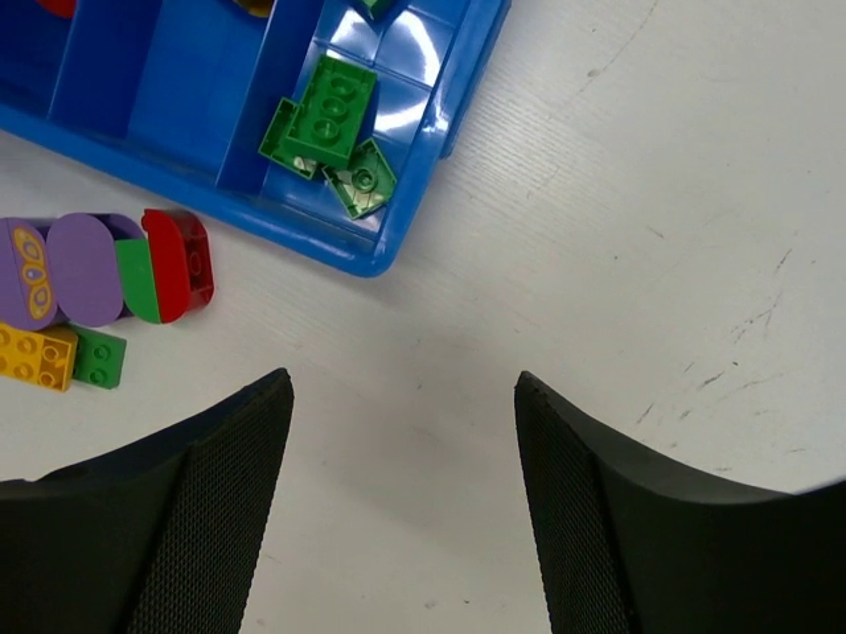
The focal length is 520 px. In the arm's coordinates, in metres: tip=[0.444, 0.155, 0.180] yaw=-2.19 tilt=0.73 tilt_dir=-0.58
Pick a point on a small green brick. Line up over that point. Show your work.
Small green brick: pixel (101, 353)
Where the gripper would land: (422, 309)
Error right in the picture ~ -0.197 m
Error up in the picture ~ -0.029 m
Picture right, in the arm's axes = (cos(yaw), sin(yaw)) = (cos(-2.19), sin(-2.19)) = (-0.580, -0.814)
Picture up, in the arm's axes = (-sin(yaw), cos(yaw)) = (0.814, -0.580)
Move = error right * picture right + error up * picture up = -0.197 * (-0.580, -0.814) + (-0.029) * (0.814, -0.580) = (0.091, 0.177) m
New position = tip + move = (0.444, 0.155) + (0.091, 0.177) = (0.535, 0.332) m
Length of the move = sqrt(0.091**2 + 0.177**2) = 0.199 m
Lined up already (within 0.02 m)? 0.199 >= 0.02, so no
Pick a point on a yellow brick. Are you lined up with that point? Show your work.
Yellow brick: pixel (33, 357)
Where the gripper would land: (422, 309)
Error right in the picture ~ -0.224 m
Error up in the picture ~ -0.027 m
Picture right, in the arm's axes = (cos(yaw), sin(yaw)) = (cos(-2.19), sin(-2.19)) = (-0.580, -0.814)
Picture up, in the arm's axes = (-sin(yaw), cos(yaw)) = (0.814, -0.580)
Move = error right * picture right + error up * picture up = -0.224 * (-0.580, -0.814) + (-0.027) * (0.814, -0.580) = (0.108, 0.198) m
New position = tip + move = (0.444, 0.155) + (0.108, 0.198) = (0.552, 0.353) m
Length of the move = sqrt(0.108**2 + 0.198**2) = 0.226 m
Lined up (within 0.02 m)? 0.226 >= 0.02, so no
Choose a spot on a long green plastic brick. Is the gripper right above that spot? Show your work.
Long green plastic brick: pixel (327, 122)
Where the gripper would land: (422, 309)
Error right in the picture ~ -0.047 m
Error up in the picture ~ 0.099 m
Picture right, in the arm's axes = (cos(yaw), sin(yaw)) = (cos(-2.19), sin(-2.19)) = (-0.580, -0.814)
Picture up, in the arm's axes = (-sin(yaw), cos(yaw)) = (0.814, -0.580)
Move = error right * picture right + error up * picture up = -0.047 * (-0.580, -0.814) + 0.099 * (0.814, -0.580) = (0.108, -0.019) m
New position = tip + move = (0.444, 0.155) + (0.108, -0.019) = (0.552, 0.136) m
Length of the move = sqrt(0.108**2 + (-0.019)**2) = 0.110 m
Lined up (within 0.02 m)? 0.110 >= 0.02, so no
